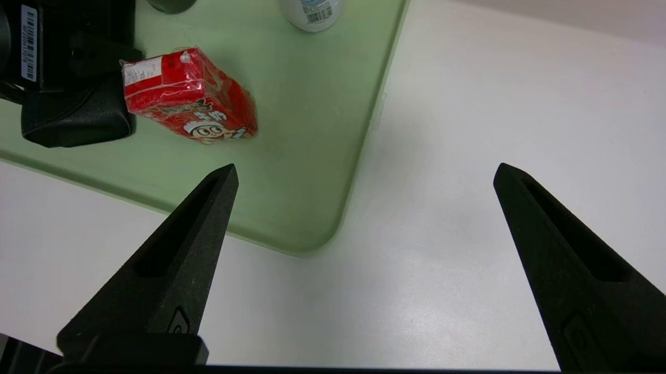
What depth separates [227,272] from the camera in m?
0.270

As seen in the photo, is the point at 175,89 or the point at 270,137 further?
the point at 270,137

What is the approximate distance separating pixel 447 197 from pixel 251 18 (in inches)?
8.39

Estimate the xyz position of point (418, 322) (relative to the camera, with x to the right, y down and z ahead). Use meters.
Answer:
(0.062, 0.101, 0.254)

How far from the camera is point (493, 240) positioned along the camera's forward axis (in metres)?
0.252

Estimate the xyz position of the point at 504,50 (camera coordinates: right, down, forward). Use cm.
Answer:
(13.0, -10.7, 25.8)

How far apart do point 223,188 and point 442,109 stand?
0.203 meters

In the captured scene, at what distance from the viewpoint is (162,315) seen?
6.6 cm

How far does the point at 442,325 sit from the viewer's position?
0.252 metres

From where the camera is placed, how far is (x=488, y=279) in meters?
0.251

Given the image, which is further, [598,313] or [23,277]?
[23,277]

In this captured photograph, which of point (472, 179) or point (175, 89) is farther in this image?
point (472, 179)

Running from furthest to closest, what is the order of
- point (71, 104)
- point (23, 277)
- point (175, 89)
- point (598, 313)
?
point (23, 277), point (71, 104), point (175, 89), point (598, 313)

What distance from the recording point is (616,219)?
0.803ft

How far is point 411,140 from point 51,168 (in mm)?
303

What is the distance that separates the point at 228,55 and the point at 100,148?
0.441 feet

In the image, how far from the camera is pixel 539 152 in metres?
0.252

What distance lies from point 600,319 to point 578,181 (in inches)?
8.83

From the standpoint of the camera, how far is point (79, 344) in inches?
2.27

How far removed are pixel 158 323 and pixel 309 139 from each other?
21.3 centimetres

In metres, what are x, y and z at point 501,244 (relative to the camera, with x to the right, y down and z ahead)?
(0.124, 0.042, 0.251)

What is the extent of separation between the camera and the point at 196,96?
0.187 meters

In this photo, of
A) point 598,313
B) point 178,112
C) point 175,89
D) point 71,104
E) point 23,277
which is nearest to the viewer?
point 598,313
